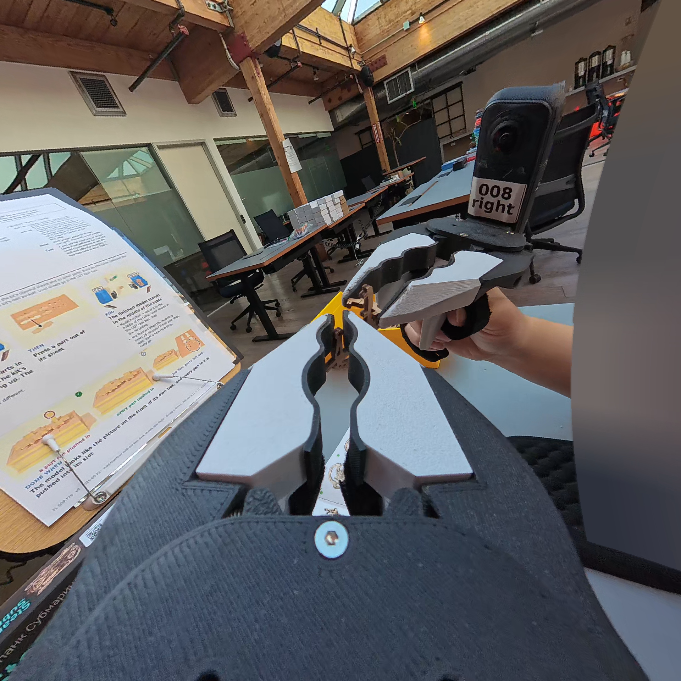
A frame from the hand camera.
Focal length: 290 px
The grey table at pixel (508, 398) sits 17.0 in from the camera.
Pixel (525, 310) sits 24.0 in from the camera.
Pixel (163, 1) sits 111.9 in from the camera.
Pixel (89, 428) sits 14.0 in from the camera.
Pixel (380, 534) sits 2.0 in from the camera.
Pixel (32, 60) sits 115.7 in from the camera.
